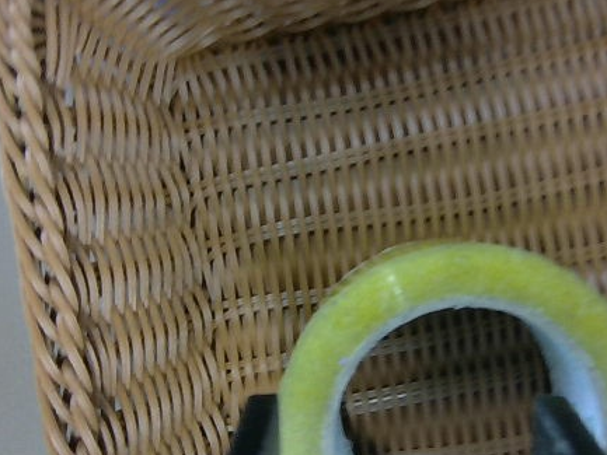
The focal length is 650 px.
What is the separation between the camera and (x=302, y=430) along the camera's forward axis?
0.616ft

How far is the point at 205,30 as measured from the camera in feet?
0.753

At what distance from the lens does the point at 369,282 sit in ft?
0.605

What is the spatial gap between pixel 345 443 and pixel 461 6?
0.527 ft

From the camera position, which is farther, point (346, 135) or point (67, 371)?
point (346, 135)

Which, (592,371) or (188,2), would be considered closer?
(592,371)

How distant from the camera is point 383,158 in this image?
0.234 m

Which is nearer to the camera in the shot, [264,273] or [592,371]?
[592,371]

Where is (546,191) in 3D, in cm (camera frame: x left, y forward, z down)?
(-8.6, 22.6, -1.3)

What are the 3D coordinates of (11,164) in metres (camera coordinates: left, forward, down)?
(0.082, 0.189, -0.018)

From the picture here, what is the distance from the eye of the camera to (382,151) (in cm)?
23.2

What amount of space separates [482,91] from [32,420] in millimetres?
207

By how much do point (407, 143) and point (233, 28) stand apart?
74 millimetres

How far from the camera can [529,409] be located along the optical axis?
23.0cm

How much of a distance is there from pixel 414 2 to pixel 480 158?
0.200 ft

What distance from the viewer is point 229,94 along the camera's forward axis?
0.776 ft

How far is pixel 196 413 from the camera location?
22.7 centimetres

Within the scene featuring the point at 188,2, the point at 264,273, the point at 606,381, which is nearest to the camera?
the point at 606,381

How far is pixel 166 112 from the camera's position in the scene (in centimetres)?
23.6

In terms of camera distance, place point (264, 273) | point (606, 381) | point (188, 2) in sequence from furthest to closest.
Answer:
point (264, 273), point (188, 2), point (606, 381)

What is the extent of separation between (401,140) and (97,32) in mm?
107

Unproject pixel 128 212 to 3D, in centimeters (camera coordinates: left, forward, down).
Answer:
(5.6, 21.4, -0.5)

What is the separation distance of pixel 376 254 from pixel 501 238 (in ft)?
0.148
